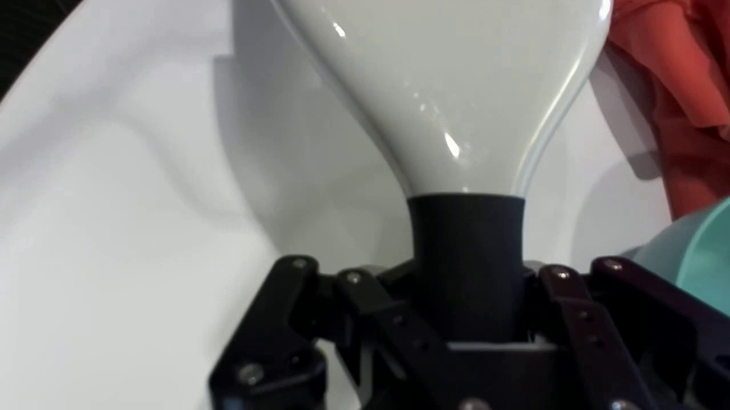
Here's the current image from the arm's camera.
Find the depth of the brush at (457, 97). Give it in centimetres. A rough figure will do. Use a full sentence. From the viewpoint of this photo, the brush at (457, 97) is 12 cm away.
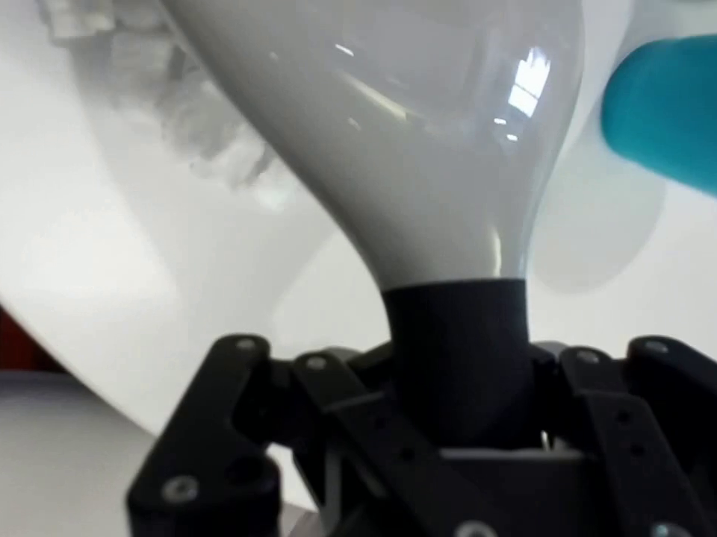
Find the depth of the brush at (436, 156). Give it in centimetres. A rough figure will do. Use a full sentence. From the viewpoint of this photo, the brush at (436, 156) is 12 cm away.
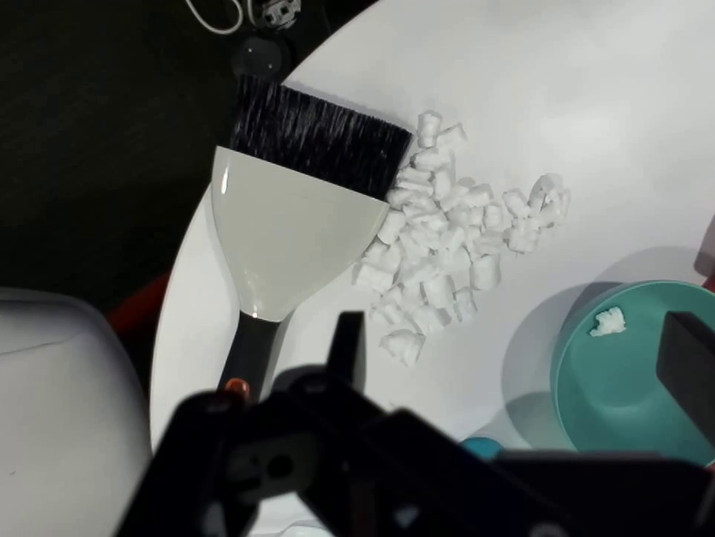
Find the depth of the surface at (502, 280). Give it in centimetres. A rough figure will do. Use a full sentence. From the viewpoint of this photo, the surface at (502, 280) is 49 cm away.
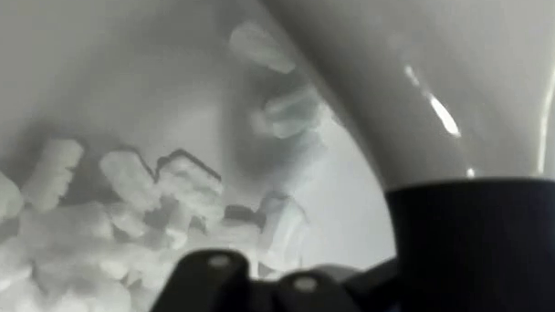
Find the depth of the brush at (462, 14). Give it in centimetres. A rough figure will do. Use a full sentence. From the viewpoint of this photo, the brush at (462, 14) is 12 cm away.
